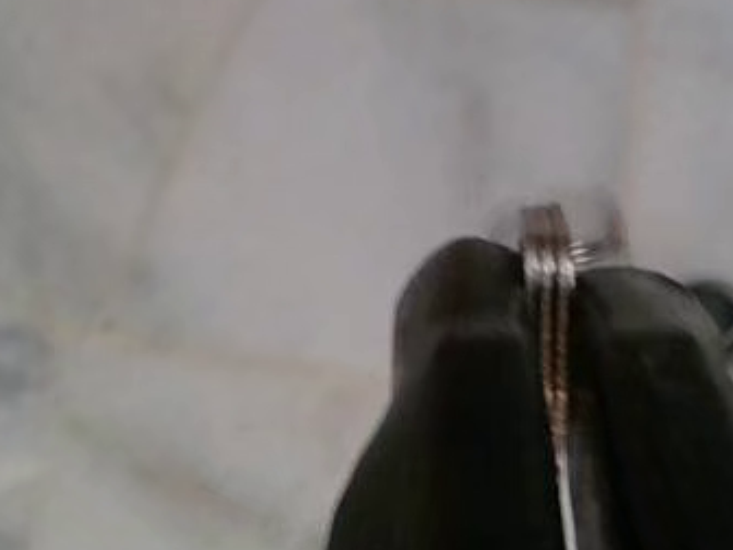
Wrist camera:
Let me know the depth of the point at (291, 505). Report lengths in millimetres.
677 millimetres
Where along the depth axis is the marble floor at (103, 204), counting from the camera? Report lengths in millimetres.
682 millimetres
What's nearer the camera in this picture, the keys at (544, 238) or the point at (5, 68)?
the keys at (544, 238)
